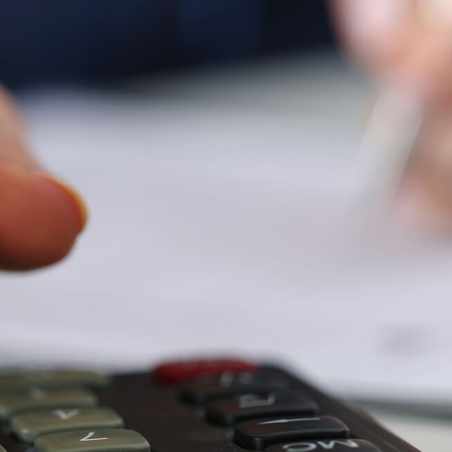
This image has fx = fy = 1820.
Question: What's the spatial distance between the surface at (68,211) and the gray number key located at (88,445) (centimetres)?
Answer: Approx. 5.2 cm.

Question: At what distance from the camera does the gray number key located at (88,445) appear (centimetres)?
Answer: Approx. 22.8 cm.

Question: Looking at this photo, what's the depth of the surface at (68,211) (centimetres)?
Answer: Approx. 27.1 cm.

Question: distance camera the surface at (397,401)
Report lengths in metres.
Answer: Approx. 0.303 m.

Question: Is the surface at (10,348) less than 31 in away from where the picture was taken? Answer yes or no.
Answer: Yes.

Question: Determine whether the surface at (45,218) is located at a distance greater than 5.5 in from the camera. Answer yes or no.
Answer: Yes.

